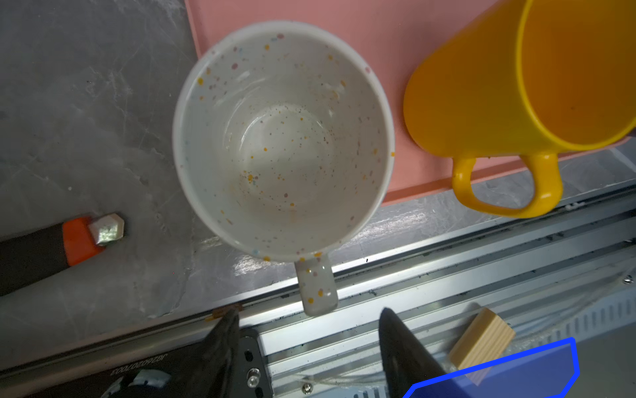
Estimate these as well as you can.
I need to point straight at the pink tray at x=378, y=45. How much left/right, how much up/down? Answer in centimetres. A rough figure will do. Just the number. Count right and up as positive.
(6, 11)

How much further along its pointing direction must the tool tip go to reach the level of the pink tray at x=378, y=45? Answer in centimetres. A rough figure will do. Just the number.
15

